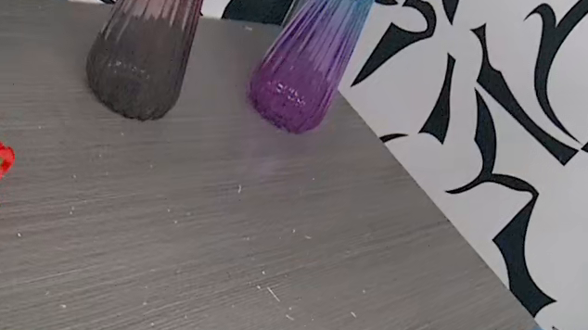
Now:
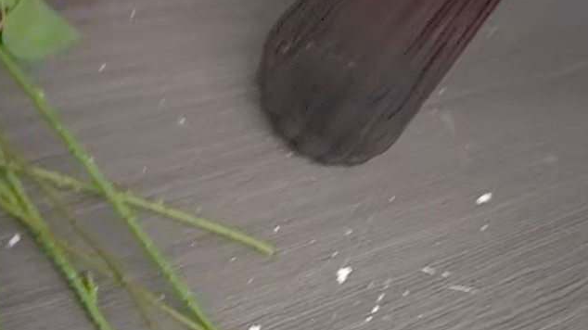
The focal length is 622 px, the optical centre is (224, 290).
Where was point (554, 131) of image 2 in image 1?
[352, 295]
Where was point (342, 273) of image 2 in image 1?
out of view
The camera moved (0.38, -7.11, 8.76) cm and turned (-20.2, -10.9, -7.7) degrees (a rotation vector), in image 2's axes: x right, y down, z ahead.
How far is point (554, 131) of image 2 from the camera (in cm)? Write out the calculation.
Same point in image 1: (352, 295)
Lens distortion: small, but non-square pixels can throw off triangulation
Depth: about 49.4 cm
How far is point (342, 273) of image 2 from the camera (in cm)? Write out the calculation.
Same point in image 1: out of view, so can't triangulate
Depth: about 38.6 cm
